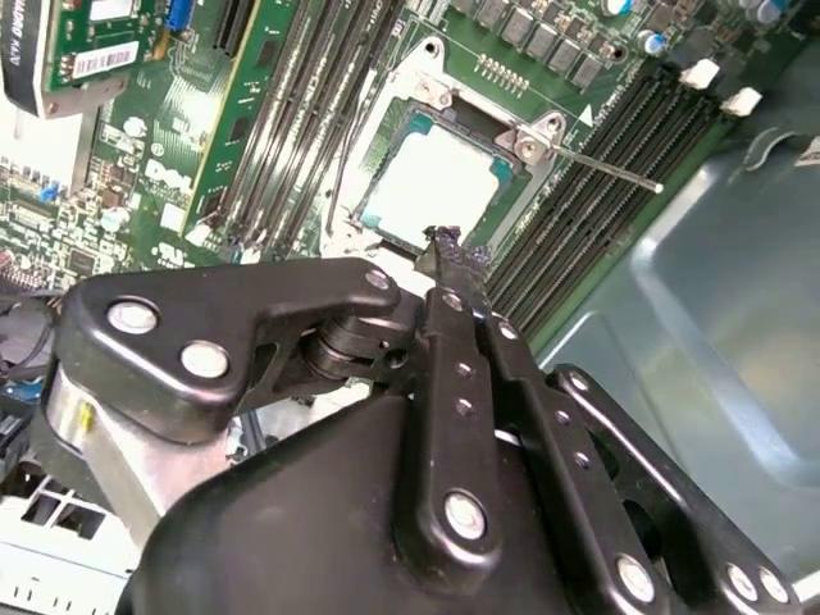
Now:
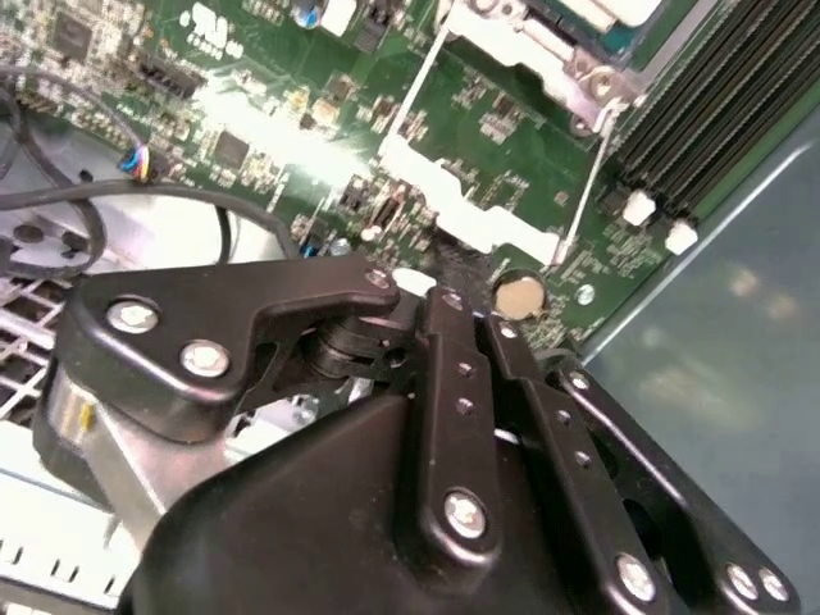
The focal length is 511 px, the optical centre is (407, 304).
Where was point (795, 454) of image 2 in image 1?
hidden
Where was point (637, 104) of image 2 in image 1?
hidden
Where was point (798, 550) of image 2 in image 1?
hidden
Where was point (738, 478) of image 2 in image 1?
hidden
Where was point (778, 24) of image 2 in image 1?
[555, 240]
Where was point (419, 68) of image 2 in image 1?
hidden
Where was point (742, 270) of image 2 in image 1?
hidden
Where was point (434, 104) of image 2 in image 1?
hidden
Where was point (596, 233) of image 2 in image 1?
hidden
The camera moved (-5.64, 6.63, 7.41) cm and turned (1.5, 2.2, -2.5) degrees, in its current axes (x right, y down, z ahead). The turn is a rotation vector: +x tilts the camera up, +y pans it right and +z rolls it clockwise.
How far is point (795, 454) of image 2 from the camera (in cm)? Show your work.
Same point in image 1: hidden, so can't triangulate
Estimated depth ≈ 22.3 cm
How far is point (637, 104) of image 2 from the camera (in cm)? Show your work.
Same point in image 1: hidden, so can't triangulate
Estimated depth ≈ 16.7 cm
